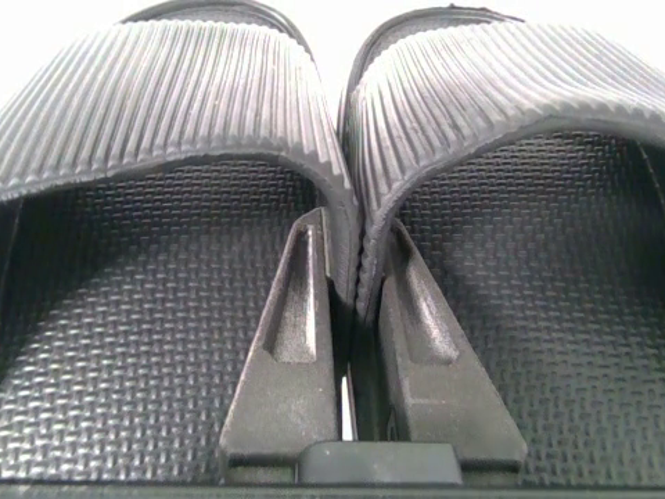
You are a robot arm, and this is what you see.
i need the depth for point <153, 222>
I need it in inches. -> Roughly 6.7 in
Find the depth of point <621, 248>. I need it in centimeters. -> Roughly 18.1 cm
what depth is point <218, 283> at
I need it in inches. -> Roughly 6.5 in
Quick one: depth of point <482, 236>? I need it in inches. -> Roughly 7.2 in
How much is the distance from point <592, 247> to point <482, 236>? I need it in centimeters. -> Roughly 4.3 cm
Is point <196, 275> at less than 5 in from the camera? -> No
